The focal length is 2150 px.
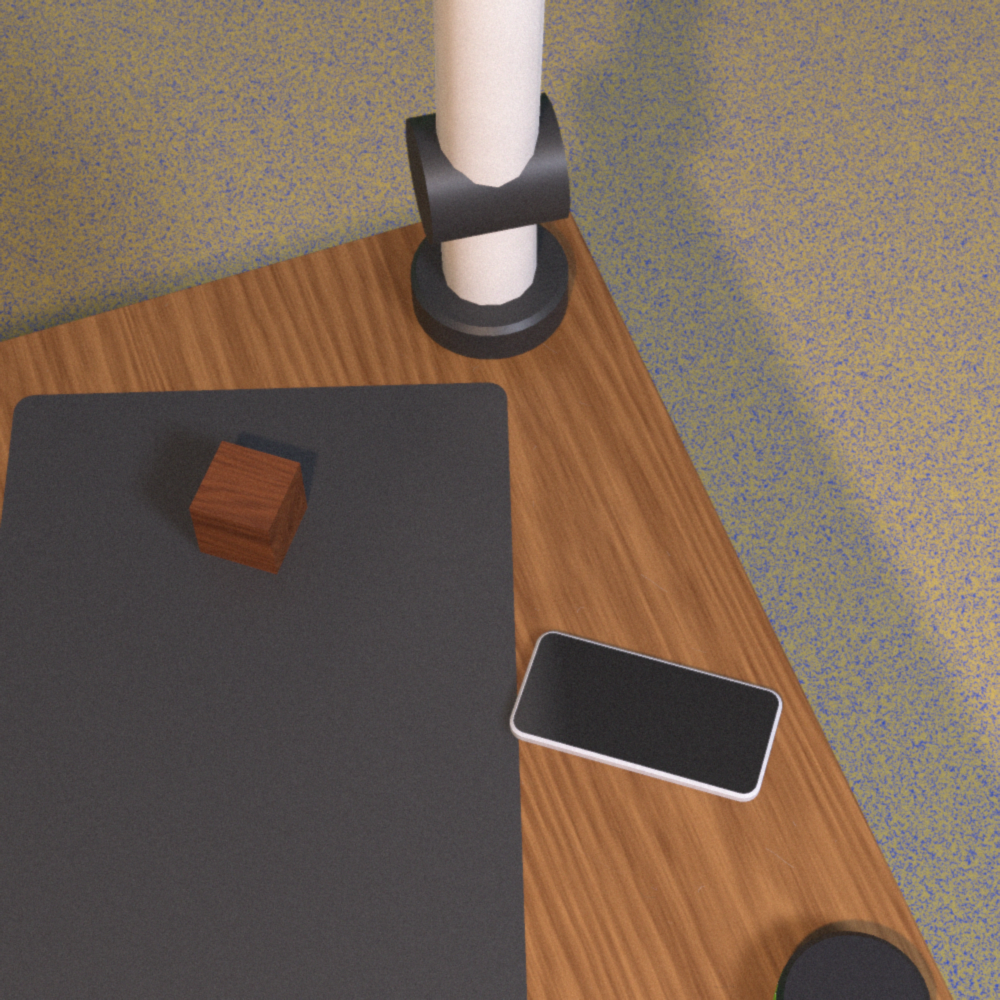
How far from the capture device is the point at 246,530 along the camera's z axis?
51.85 inches

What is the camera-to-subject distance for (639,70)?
268.0 cm

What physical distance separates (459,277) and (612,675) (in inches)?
11.36

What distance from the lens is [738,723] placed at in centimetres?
128.5

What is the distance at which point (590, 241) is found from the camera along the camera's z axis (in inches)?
99.88

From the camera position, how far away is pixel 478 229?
4.391 ft

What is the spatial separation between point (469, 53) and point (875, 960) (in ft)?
1.808

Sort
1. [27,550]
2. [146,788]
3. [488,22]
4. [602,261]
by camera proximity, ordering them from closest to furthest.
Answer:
[488,22]
[146,788]
[27,550]
[602,261]

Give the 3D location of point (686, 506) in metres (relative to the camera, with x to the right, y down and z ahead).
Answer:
(0.120, 0.004, 1.377)

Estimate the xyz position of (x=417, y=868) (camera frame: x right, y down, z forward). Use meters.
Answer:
(-0.048, 0.214, 1.248)

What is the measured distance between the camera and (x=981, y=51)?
2.690 m

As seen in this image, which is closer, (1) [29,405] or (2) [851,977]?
(2) [851,977]

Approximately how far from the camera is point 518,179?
4.321ft

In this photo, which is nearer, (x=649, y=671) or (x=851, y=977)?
(x=851, y=977)

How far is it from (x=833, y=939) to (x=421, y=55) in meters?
1.734

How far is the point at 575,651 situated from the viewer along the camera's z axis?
1.312m

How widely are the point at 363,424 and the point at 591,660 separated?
0.232 meters
